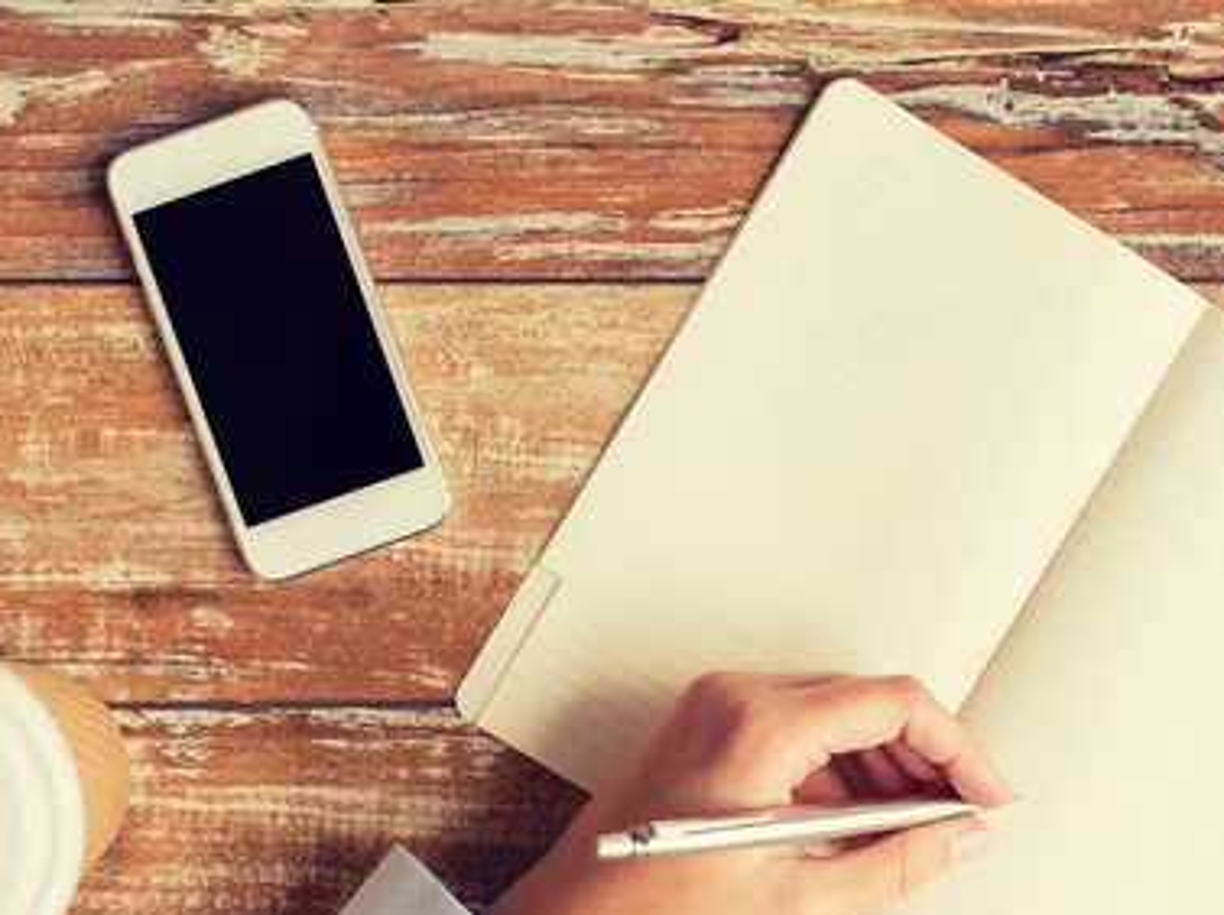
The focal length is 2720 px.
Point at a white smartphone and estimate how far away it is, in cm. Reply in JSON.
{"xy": [277, 339], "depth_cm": 76.2}
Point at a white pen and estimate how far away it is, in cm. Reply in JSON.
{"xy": [777, 825], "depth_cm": 70.1}
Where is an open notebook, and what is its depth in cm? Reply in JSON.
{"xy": [1014, 588], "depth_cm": 77.6}
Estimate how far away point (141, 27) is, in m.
0.769
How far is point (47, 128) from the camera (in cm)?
76.9
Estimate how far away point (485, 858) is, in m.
0.780
